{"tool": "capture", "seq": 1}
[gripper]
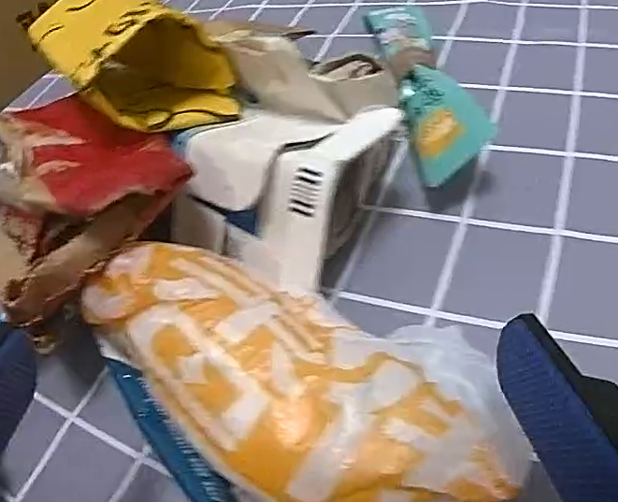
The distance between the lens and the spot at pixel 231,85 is 8.2 inches.
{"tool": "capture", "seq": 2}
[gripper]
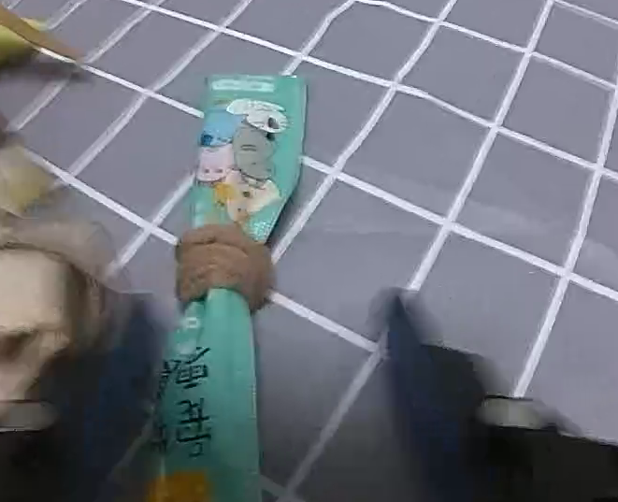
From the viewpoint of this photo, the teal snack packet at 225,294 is 4.9 inches away.
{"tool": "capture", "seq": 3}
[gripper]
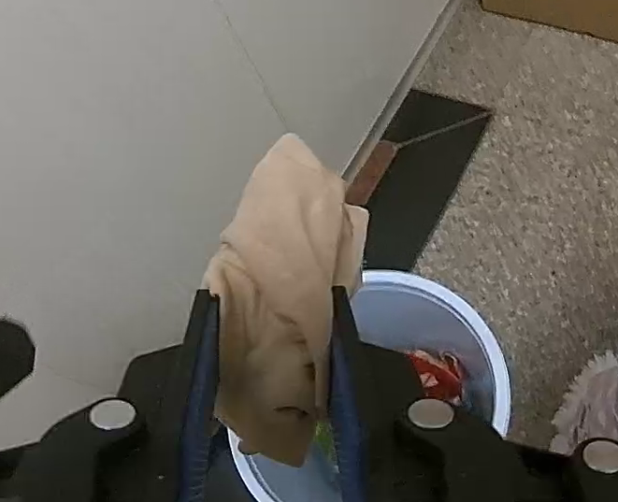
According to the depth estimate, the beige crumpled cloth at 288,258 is 4.6 inches from the camera.
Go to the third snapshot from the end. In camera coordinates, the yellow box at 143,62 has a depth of 8.1 inches.
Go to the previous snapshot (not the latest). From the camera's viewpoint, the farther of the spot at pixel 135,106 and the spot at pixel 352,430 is the spot at pixel 135,106.
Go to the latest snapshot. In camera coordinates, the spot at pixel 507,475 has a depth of 2.7 inches.
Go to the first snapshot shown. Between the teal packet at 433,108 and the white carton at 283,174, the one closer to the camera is the white carton.
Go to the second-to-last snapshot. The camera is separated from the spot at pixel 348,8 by 7.7 inches.
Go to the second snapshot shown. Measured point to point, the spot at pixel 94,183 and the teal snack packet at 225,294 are 2.5 inches apart.
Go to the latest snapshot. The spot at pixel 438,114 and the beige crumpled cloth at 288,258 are 33.8 inches apart.
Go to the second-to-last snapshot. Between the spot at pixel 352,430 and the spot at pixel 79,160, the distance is 4.4 inches.
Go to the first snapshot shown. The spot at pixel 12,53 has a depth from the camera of 37.4 inches.
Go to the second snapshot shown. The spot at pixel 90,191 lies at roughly 6.3 inches from the camera.
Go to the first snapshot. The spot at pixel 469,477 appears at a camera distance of 4.9 inches.
